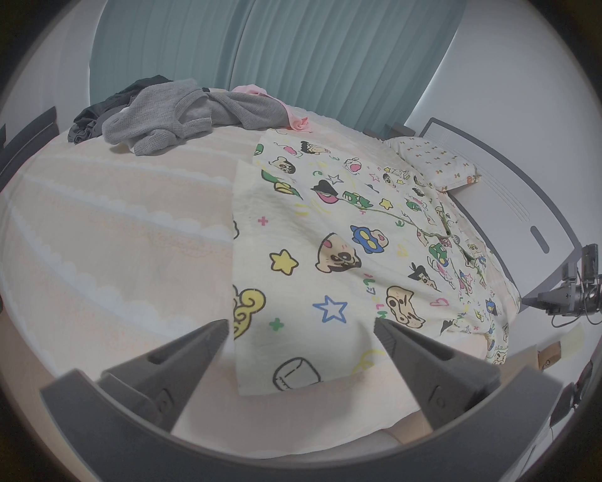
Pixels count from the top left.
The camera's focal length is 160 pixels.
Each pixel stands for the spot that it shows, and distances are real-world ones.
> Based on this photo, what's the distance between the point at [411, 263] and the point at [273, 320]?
16.8 cm
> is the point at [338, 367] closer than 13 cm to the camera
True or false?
true
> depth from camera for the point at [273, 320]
9.7 cm
